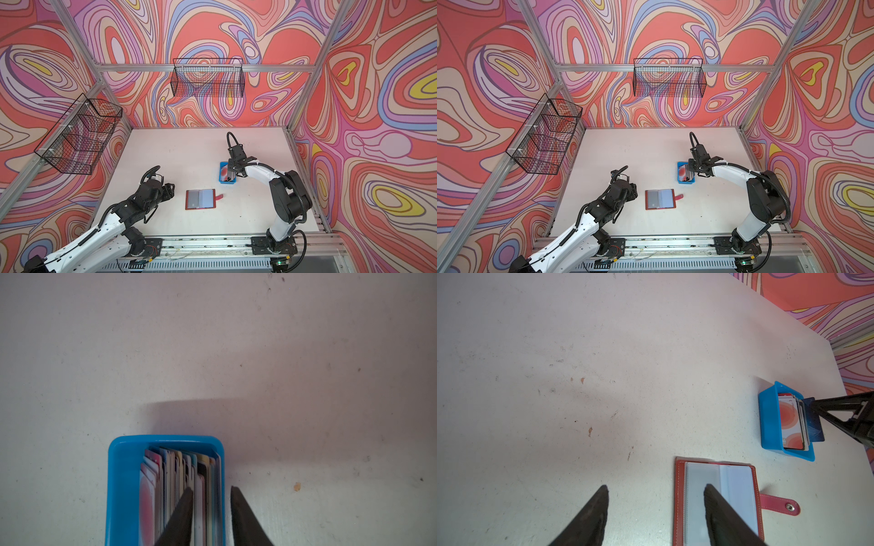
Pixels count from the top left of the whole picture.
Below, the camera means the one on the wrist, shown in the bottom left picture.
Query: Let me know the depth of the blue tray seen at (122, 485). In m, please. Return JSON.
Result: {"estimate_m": 0.129}
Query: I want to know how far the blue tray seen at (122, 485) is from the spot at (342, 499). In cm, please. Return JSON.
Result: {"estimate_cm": 19.1}
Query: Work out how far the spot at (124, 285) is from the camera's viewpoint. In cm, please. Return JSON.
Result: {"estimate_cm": 18.9}
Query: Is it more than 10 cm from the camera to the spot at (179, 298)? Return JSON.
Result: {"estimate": true}
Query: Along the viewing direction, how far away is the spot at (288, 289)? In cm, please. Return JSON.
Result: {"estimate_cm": 15.9}
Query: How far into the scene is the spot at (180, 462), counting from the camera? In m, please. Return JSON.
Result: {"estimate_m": 0.115}
